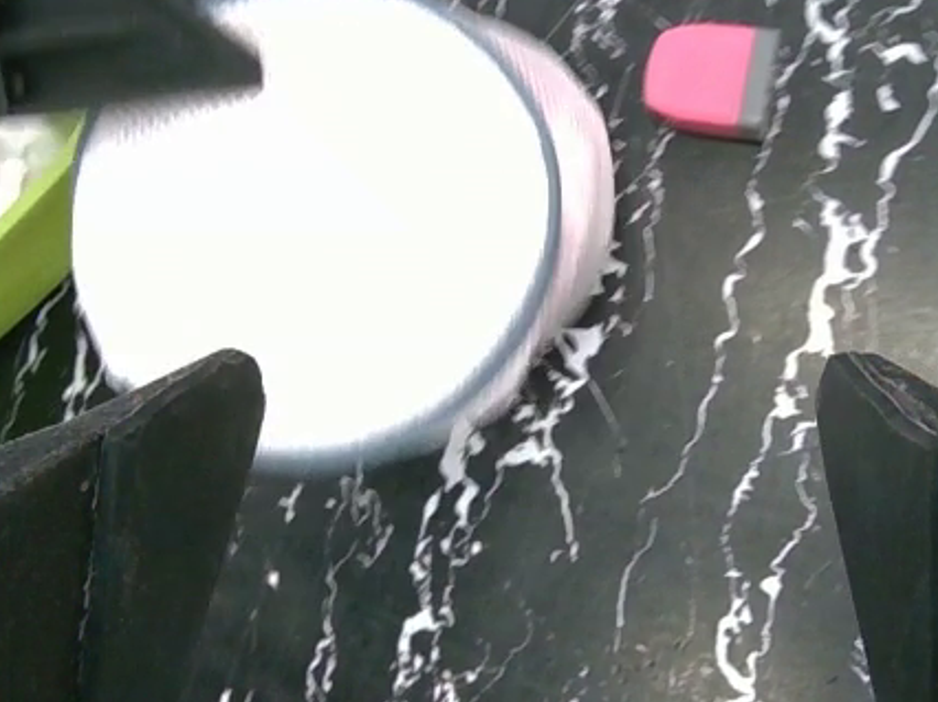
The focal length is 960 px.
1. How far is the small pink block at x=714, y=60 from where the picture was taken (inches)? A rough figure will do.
15 in.
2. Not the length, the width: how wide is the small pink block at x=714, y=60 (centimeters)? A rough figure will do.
5 cm.
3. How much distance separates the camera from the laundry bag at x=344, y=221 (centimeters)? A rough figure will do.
31 cm.
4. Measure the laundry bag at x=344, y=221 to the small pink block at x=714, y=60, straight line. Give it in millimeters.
168 mm.
